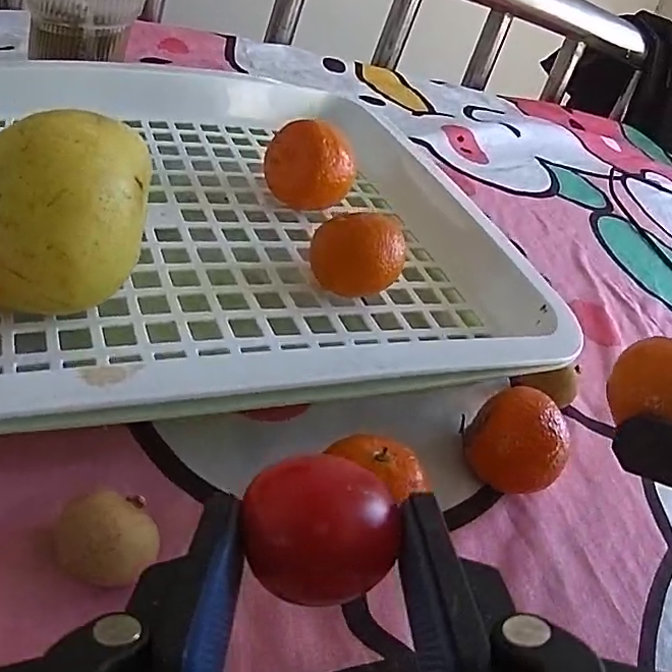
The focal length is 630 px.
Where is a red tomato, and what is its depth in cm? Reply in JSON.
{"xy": [319, 519], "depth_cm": 11.3}
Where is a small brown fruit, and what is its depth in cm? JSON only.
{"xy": [104, 538], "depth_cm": 14.6}
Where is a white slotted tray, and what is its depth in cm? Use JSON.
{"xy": [223, 322], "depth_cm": 23.1}
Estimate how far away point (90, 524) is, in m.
0.15
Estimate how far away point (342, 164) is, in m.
0.29
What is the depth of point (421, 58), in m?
1.76
